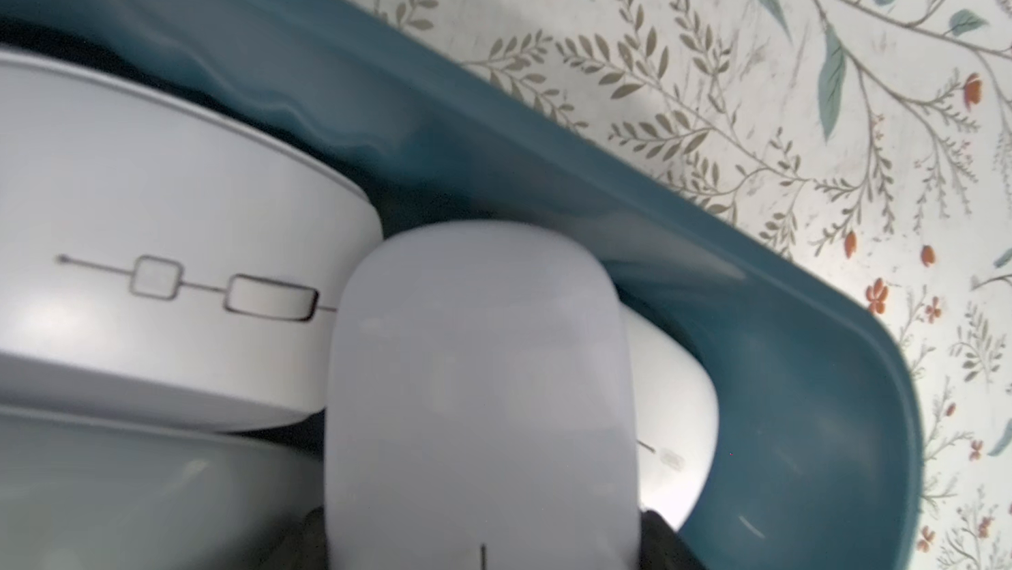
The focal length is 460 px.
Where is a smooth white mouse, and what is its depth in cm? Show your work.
Pixel: (107, 256)
Edges: (80, 410), (126, 82)
Span in the image = √((126 - 80)² + (410 - 82)²) = 331 px
Physical span ≈ 5.3 cm
Depth = focal length · physical span / span in the image = 460 · 5.3 / 331 = 7.4 cm
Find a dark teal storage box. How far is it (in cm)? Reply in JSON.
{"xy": [798, 452], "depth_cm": 12.7}
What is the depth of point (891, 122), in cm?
19.3
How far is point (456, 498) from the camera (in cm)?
7.5
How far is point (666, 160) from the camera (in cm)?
15.3
